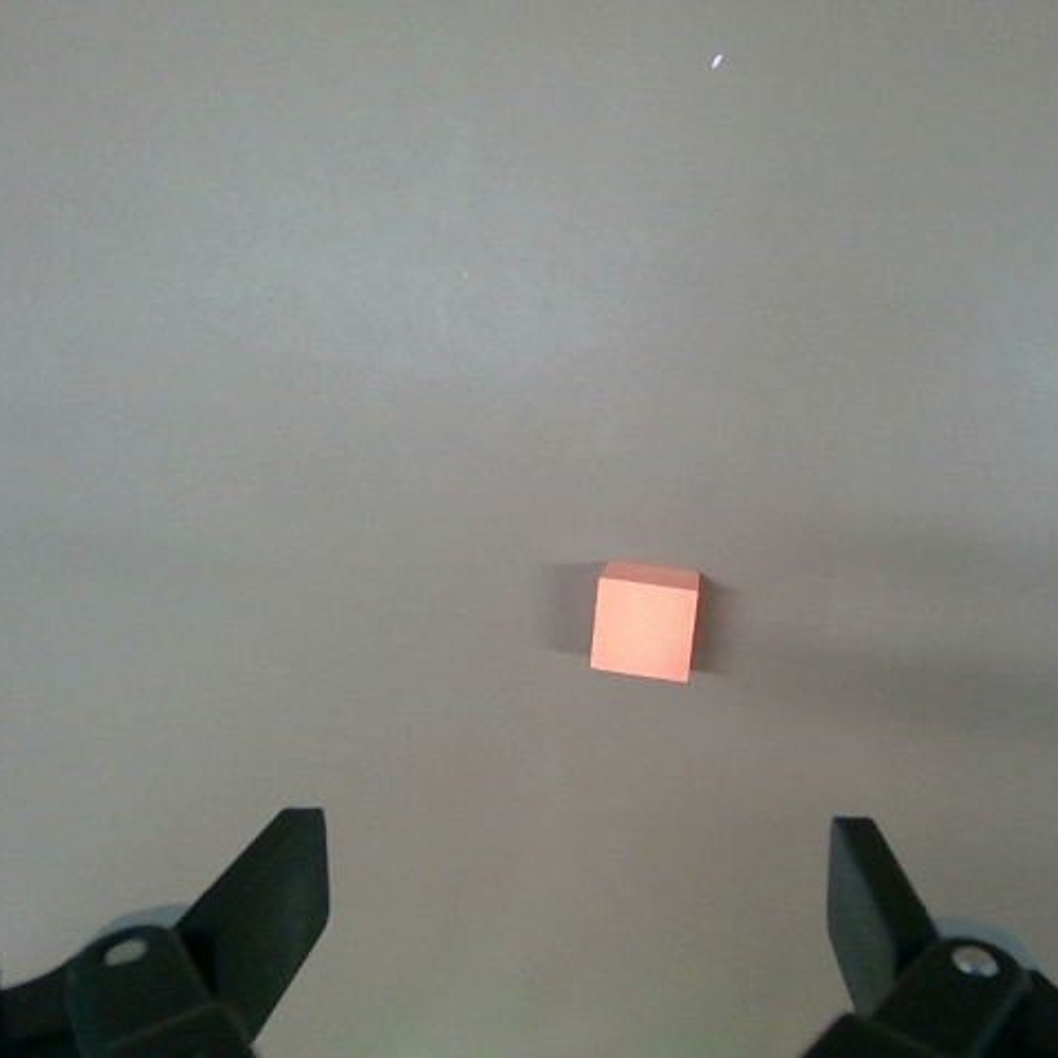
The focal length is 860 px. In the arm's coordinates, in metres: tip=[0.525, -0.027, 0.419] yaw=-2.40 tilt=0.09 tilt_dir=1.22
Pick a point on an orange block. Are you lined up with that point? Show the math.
Orange block: pixel (649, 605)
Going straight down, the gripper lands at: (666, 550)
Offset right in the image: about -0.009 m
Offset up in the image: about -0.026 m
Image right, in the arm's axes = (cos(yaw), sin(yaw)) = (cos(-2.40), sin(-2.40)) = (-0.737, -0.675)
Image up, in the arm's axes = (-sin(yaw), cos(yaw)) = (0.675, -0.737)
Move = offset right * image right + offset up * image up = -0.009 * (-0.737, -0.675) + (-0.026) * (0.675, -0.737) = (-0.011, 0.025) m
Goal = tip + move = (0.525, -0.027) + (-0.011, 0.025) = (0.514, -0.002) m
Length of the move = sqrt((-0.011)^2 + 0.025^2) = 0.027 m
Lined up (within 0.02 m)? 0.027 >= 0.02, so no
